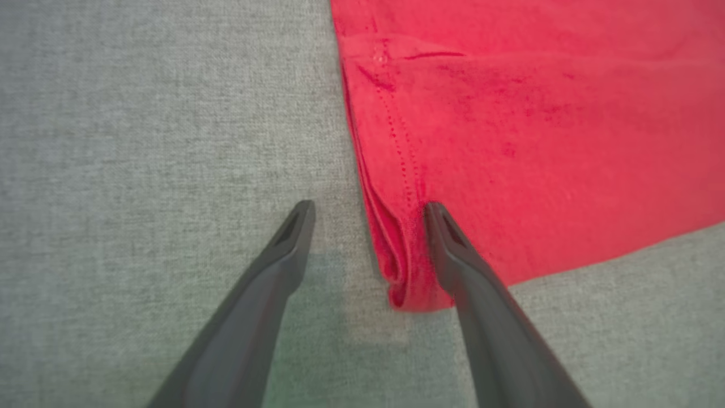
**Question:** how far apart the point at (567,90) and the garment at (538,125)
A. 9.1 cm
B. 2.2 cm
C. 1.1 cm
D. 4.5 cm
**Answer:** B.

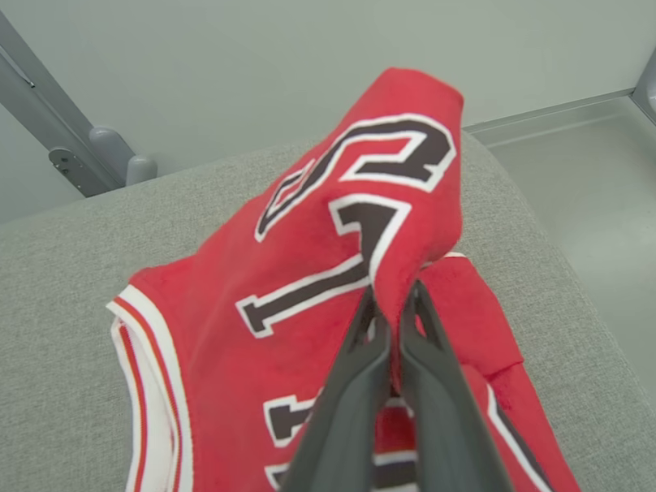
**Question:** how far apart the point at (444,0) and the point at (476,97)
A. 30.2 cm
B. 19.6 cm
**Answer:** B.

